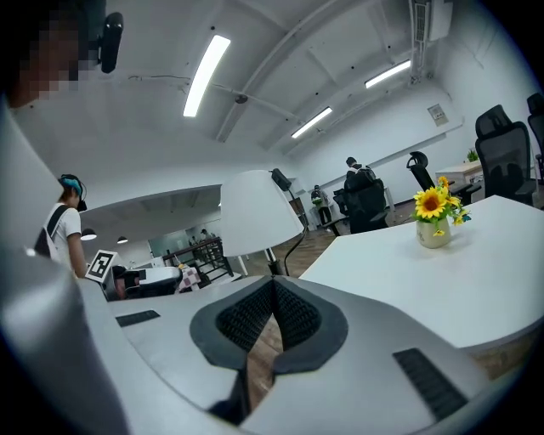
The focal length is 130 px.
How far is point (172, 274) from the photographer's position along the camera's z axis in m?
0.18

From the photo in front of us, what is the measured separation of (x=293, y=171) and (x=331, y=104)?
2.55 metres

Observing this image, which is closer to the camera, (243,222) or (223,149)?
(243,222)

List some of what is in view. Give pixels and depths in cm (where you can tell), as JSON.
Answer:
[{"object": "vase", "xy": [431, 238]}, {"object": "lamp", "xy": [256, 213], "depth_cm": 24.9}]

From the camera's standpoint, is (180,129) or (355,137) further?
(355,137)

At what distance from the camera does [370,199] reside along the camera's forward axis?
1.14 m

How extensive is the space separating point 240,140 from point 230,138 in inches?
11.56

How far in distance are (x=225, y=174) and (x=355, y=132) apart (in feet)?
11.97

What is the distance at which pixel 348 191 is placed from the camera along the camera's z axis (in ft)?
4.38

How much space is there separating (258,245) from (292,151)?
15.730 feet

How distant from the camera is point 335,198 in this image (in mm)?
3290

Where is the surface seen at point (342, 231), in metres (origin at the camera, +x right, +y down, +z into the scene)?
(1.789, 0.431, 3.131)

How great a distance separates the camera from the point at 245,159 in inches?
135.03

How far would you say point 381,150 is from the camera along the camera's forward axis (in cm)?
253.0

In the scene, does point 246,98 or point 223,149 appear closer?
point 246,98

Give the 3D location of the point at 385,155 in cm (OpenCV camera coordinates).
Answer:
(283.7, -152.5, 249.2)

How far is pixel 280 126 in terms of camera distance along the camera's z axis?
3234mm

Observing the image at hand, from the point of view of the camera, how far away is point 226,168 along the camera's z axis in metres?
3.08
